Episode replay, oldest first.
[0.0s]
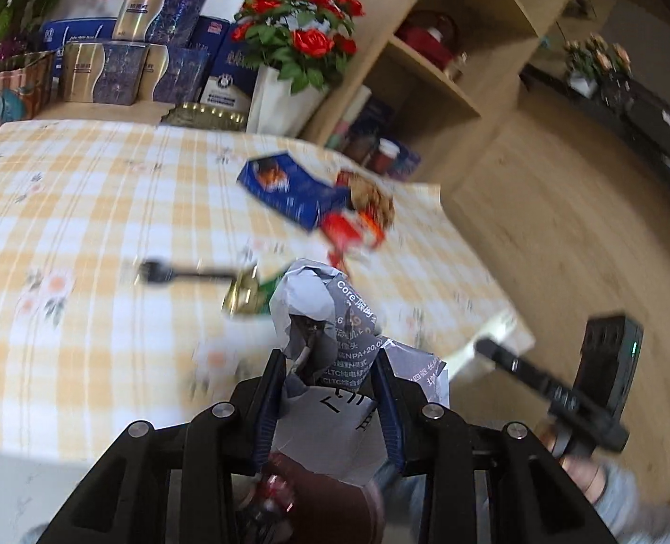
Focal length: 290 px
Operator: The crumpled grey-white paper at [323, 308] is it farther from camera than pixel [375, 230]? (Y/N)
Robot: N
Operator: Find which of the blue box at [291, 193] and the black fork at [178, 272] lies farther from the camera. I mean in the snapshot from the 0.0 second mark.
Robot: the blue box
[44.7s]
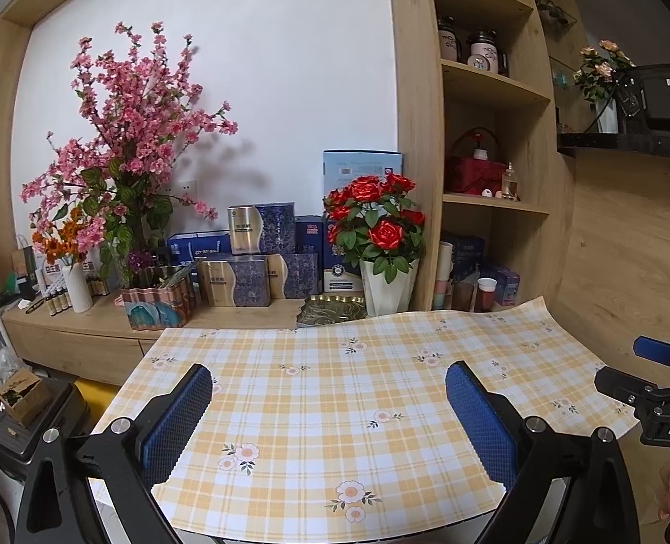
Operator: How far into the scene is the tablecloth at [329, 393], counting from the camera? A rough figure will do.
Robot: 21 in
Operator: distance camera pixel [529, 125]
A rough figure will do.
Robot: 29 in
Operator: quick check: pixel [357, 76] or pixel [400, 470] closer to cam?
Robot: pixel [400, 470]
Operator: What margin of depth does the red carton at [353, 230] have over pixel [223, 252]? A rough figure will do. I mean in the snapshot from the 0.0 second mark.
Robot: 4 in
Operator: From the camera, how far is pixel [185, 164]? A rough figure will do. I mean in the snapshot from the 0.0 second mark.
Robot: 15 in
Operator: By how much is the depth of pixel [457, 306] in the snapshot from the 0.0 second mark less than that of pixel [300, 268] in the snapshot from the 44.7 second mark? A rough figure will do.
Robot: 18 in
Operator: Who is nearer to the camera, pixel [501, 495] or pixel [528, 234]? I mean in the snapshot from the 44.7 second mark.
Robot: pixel [501, 495]
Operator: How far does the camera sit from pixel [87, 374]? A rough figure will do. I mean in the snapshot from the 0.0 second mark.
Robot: 6 in
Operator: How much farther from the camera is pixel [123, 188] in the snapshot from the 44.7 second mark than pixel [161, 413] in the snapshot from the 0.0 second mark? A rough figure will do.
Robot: 23 in
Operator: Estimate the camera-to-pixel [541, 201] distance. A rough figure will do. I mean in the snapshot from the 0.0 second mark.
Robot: 27 in
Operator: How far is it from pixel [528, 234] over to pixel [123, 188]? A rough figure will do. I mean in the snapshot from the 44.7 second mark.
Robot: 55 in
